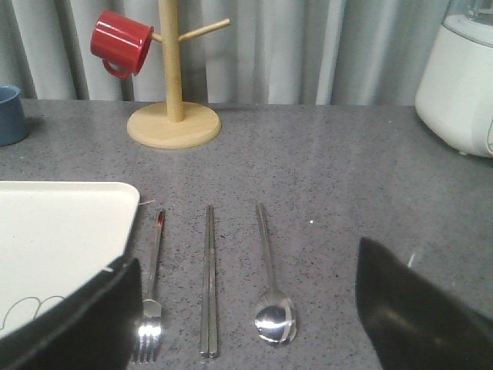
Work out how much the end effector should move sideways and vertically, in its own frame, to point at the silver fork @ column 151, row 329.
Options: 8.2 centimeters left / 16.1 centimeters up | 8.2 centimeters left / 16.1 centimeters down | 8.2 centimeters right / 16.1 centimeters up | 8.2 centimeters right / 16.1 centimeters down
8.2 centimeters left / 16.1 centimeters down
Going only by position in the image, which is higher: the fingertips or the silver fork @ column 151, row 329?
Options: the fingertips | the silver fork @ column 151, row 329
the fingertips
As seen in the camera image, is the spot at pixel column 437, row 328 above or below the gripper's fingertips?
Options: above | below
below
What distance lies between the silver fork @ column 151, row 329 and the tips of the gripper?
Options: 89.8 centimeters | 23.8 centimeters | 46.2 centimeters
23.8 centimeters
